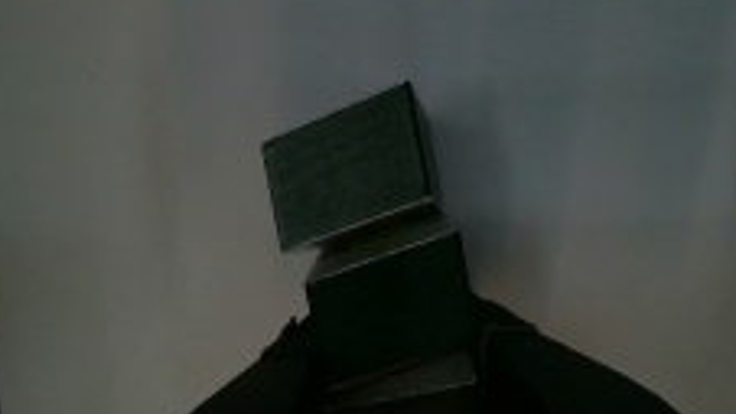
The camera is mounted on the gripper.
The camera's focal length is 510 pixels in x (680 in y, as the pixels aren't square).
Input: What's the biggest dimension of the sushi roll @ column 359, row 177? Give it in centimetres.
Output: 3.5 cm
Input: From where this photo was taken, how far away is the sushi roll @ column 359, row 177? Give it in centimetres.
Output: 11.1 cm
